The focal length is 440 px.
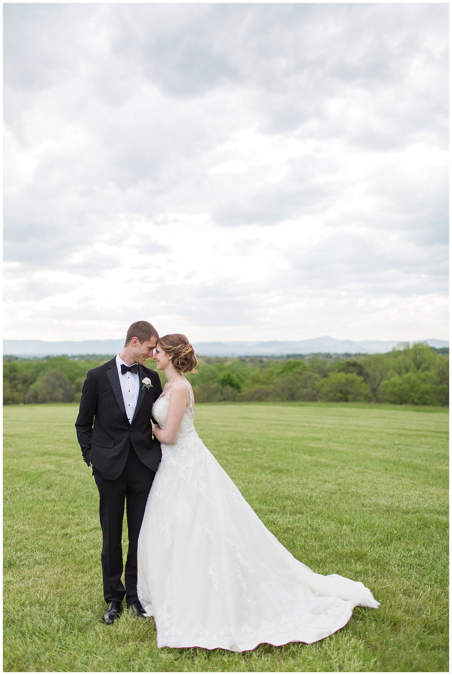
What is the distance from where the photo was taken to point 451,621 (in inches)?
132

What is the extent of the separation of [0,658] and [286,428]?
1751 cm

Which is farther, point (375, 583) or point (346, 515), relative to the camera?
point (346, 515)

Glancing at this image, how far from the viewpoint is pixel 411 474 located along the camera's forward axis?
1175 centimetres

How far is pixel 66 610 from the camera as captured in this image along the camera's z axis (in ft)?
15.8

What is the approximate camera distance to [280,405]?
37312 mm

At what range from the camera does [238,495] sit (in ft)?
15.9

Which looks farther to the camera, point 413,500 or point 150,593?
point 413,500

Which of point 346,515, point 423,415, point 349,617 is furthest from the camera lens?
point 423,415

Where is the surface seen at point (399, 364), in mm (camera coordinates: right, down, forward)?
(26807, 4216, 67562)

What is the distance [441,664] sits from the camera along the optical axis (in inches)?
154

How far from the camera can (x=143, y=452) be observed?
475cm

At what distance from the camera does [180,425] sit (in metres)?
4.88

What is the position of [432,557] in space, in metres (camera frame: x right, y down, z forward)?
(2.98, 3.17, 6.31)

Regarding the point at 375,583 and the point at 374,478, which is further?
the point at 374,478

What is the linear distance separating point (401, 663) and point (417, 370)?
69.2m

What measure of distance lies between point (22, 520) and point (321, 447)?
10643 millimetres

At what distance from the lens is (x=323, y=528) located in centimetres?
748

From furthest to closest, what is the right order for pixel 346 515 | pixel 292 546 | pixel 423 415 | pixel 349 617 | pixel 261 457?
pixel 423 415
pixel 261 457
pixel 346 515
pixel 292 546
pixel 349 617

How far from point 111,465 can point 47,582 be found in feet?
7.34

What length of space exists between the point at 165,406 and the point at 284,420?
2042cm

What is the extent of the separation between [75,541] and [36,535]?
0.80 metres

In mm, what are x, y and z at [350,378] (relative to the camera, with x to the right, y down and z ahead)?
(17086, 5637, 59844)
